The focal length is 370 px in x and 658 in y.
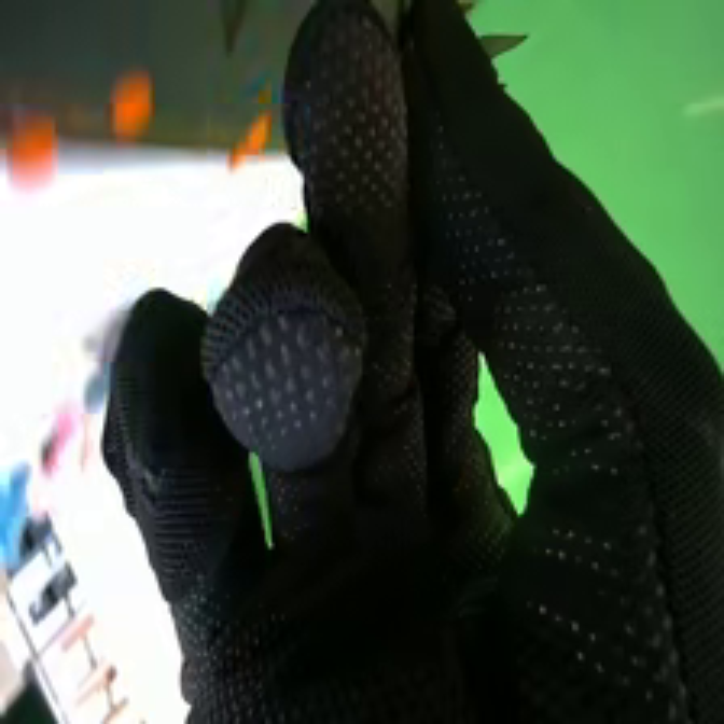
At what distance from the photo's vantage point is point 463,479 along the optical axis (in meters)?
0.101

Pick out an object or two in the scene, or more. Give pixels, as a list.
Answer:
- sprig (502, 43)
